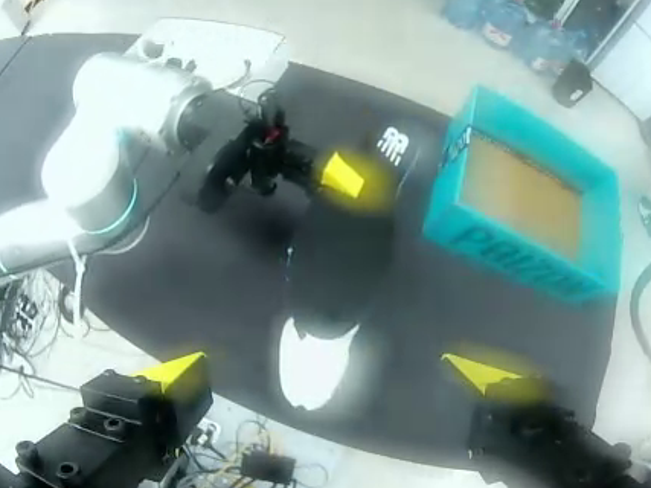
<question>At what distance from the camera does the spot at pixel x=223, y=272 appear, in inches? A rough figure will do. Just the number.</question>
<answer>22</answer>
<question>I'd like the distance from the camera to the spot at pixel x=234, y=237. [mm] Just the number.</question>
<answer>566</answer>
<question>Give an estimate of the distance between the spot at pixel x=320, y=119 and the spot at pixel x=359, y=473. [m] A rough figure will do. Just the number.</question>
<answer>1.27</answer>
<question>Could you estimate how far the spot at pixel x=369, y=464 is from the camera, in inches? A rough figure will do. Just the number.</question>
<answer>42</answer>
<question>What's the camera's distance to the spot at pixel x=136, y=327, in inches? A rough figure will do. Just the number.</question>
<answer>20</answer>
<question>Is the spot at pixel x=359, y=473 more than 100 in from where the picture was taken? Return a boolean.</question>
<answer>false</answer>
